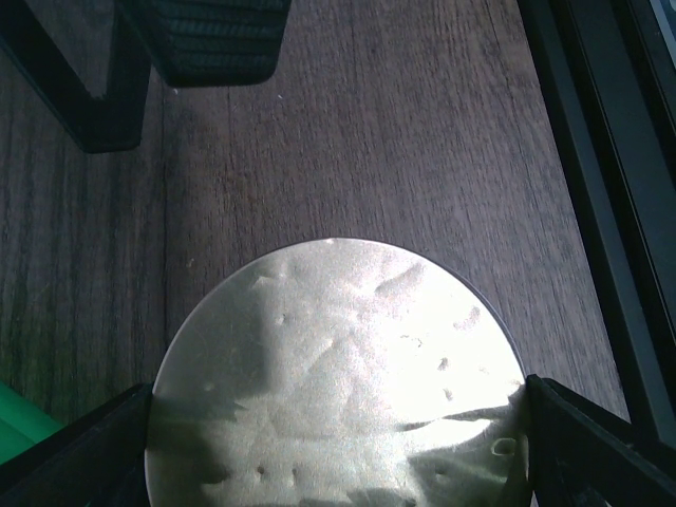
**Give me the depth of pixel [396, 408].**
roughly 86 mm

**Q: distance between pixel [512, 367] and pixel [396, 408]?**
roughly 27 mm

**Give me the range from the camera to pixel [276, 246].**
roughly 175 mm

**Check: pixel [485, 75] nearer than 100 mm to camera?**
no

**Work out how far pixel [512, 367] is from the camera's viewpoint.**
roughly 90 mm

